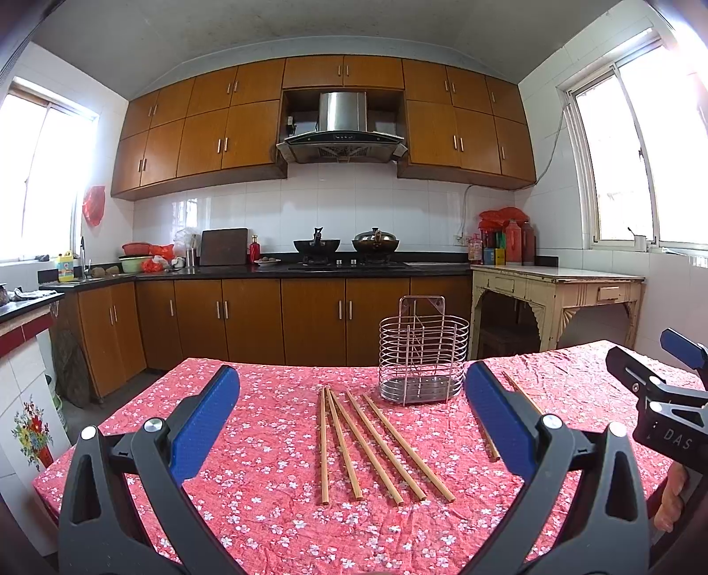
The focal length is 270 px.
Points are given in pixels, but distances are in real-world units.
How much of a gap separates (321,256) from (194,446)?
1680mm

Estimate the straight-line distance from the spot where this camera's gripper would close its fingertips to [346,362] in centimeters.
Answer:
151.7

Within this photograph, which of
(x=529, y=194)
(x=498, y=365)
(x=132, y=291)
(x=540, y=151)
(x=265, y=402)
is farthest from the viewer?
(x=529, y=194)

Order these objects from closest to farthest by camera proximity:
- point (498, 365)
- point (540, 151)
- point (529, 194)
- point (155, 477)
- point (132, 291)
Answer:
point (155, 477), point (498, 365), point (132, 291), point (540, 151), point (529, 194)

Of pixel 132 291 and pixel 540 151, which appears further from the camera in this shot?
pixel 540 151

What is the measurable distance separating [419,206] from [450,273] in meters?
0.75

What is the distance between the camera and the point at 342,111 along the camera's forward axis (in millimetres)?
1627

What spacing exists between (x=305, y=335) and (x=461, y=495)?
1406mm

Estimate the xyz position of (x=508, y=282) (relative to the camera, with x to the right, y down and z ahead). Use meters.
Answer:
(0.709, -0.021, 1.106)

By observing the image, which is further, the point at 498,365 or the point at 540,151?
the point at 540,151

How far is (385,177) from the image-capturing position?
200.6cm

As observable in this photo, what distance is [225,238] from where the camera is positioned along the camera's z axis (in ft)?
6.37

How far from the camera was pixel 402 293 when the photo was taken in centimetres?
154.8

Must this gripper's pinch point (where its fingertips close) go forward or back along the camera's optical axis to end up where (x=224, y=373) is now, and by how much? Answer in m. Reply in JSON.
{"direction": "back", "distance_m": 0.029}

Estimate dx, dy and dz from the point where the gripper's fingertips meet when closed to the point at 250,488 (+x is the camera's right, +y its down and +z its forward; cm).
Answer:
(-10.8, 17.6, 8.2)

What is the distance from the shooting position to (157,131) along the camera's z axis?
1.50 metres

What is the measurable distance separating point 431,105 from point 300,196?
1.21 meters

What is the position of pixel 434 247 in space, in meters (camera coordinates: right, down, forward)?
(0.644, -0.314, 2.085)

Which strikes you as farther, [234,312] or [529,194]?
[529,194]

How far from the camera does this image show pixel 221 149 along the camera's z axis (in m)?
1.57

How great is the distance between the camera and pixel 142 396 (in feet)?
1.12

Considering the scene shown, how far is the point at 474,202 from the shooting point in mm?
2055

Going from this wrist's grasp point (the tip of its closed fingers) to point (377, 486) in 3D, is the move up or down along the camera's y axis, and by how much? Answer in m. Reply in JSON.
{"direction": "down", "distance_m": 0.174}

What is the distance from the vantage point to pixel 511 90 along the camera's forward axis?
5.206 ft

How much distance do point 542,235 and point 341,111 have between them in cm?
176.3

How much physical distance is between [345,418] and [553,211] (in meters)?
2.05

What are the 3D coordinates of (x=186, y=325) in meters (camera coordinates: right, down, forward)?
(-1.073, 0.246, 1.507)
